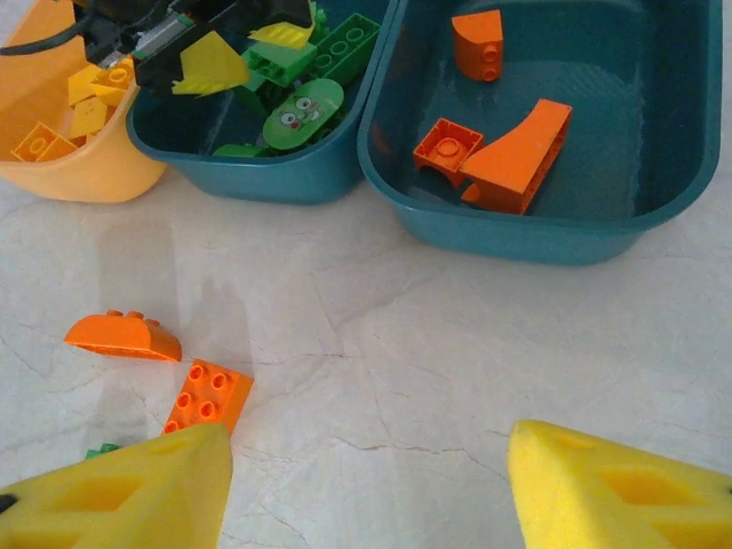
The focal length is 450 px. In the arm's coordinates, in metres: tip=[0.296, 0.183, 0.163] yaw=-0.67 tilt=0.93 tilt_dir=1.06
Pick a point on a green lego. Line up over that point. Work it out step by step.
Green lego: pixel (347, 48)
Going straight down, the gripper lands at: (430, 474)
Error right in the image ≈ -0.036 m
Error up in the image ≈ 0.283 m
Image right, in the arm's axes = (cos(yaw), sin(yaw)) = (cos(-0.67), sin(-0.67)) = (0.784, -0.621)
Image up, in the arm's axes = (-sin(yaw), cos(yaw)) = (0.621, 0.784)
Move = error right × image right + error up × image up = -0.036 × (0.784, -0.621) + 0.283 × (0.621, 0.784) = (0.148, 0.244) m
Target = tip + move = (0.296, 0.183) + (0.148, 0.244) = (0.444, 0.427) m
Length of the move = √(0.148² + 0.244²) = 0.285 m
Lined up to begin with (within 0.02 m)? 0.285 ≥ 0.02, so no
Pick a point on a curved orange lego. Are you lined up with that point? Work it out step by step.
Curved orange lego: pixel (133, 336)
Going straight down, the gripper lands at: (430, 474)
Error right in the image ≈ -0.165 m
Error up in the image ≈ 0.075 m
Image right, in the arm's axes = (cos(yaw), sin(yaw)) = (cos(-0.67), sin(-0.67)) = (0.784, -0.621)
Image up, in the arm's axes = (-sin(yaw), cos(yaw)) = (0.621, 0.784)
Move = error right × image right + error up × image up = -0.165 × (0.784, -0.621) + 0.075 × (0.621, 0.784) = (-0.083, 0.161) m
Target = tip + move = (0.296, 0.183) + (-0.083, 0.161) = (0.213, 0.344) m
Length of the move = √((-0.083)² + 0.161²) = 0.181 m
Lined up (within 0.02 m)? 0.181 ≥ 0.02, so no
